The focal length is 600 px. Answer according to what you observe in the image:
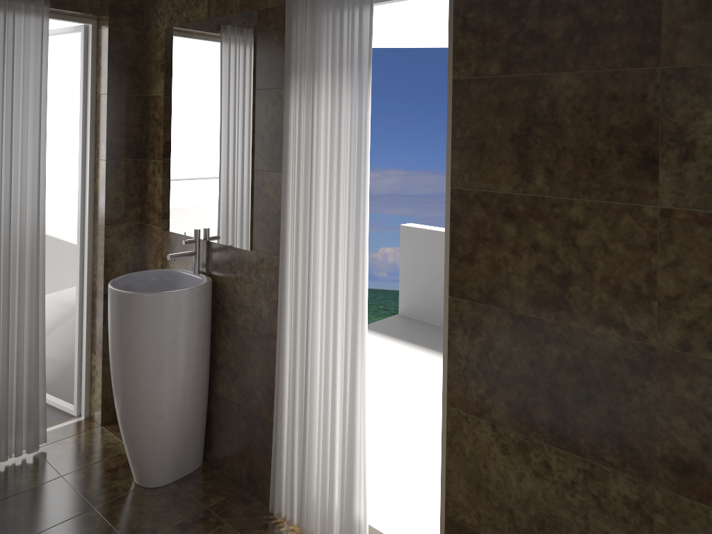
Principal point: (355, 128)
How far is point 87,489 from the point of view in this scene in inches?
105

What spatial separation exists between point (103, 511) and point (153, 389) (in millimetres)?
521

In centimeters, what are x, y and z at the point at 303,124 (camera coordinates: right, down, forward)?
(-21, -2, 243)

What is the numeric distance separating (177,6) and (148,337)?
5.36ft

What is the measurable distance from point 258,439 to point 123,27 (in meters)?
2.20

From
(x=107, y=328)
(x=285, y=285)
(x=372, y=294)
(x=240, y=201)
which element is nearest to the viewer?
(x=285, y=285)

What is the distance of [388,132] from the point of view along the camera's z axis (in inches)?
658

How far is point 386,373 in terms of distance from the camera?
13.3ft

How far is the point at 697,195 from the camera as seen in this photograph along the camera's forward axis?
148cm

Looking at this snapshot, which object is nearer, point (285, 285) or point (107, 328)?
point (285, 285)

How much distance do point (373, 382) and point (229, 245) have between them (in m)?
1.73

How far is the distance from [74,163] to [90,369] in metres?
1.14

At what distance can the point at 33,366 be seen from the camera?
2.91m

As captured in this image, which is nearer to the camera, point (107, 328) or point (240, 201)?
point (240, 201)

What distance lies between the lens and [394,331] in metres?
4.92

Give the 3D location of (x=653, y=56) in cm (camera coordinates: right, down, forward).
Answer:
(77, -19, 155)

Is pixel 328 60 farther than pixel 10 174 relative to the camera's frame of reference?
No

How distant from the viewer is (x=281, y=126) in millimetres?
2558

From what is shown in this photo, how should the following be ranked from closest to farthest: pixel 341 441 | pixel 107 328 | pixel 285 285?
pixel 341 441, pixel 285 285, pixel 107 328

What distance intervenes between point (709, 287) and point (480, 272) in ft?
2.09

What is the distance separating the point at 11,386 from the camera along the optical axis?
9.41 feet

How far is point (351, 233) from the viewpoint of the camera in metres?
2.24

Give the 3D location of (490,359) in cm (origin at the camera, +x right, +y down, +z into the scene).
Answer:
(42, 72, 186)
